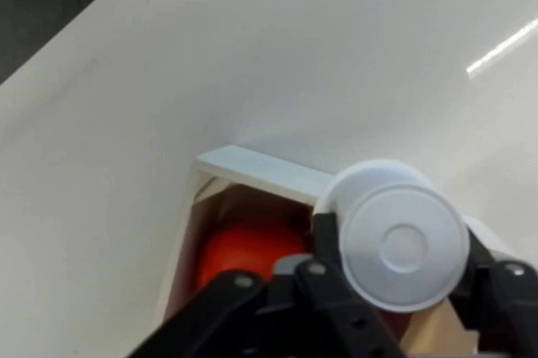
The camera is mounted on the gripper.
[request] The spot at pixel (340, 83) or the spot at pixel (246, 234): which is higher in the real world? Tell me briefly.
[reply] It's the spot at pixel (246, 234).
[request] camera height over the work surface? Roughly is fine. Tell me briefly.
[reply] It's 25 cm up.
